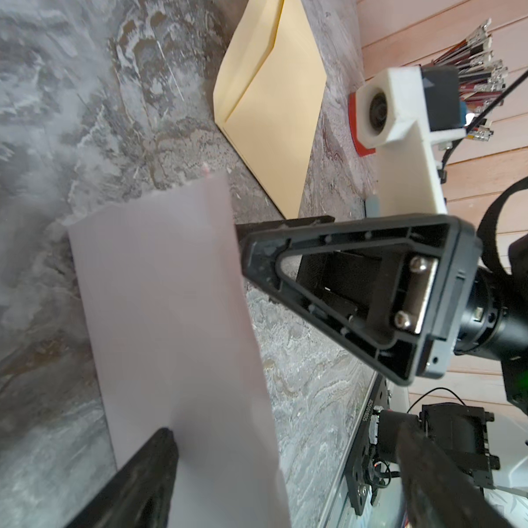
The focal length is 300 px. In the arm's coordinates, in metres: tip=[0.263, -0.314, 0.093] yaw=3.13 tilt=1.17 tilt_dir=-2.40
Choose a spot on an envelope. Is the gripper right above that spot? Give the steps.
Envelope: pixel (270, 78)
Where the gripper would land: (141, 409)
Error right in the picture ≈ 0.083 m
Error up in the picture ≈ 0.226 m
Picture right, in the arm's axes = (cos(yaw), sin(yaw)) = (cos(3.13), sin(3.13)) = (-1.000, 0.012)
Picture up, in the arm's axes = (-sin(yaw), cos(yaw)) = (-0.012, -1.000)
Move = error right × picture right + error up × picture up = 0.083 × (-1.000, 0.012) + 0.226 × (-0.012, -1.000) = (-0.086, -0.225) m
Goal = tip + move = (0.263, -0.314) + (-0.086, -0.225) = (0.177, -0.539) m
Distance to move = √((-0.086)² + (-0.225)²) = 0.241 m
Lined up (within 0.02 m)? 0.241 ≥ 0.02, so no
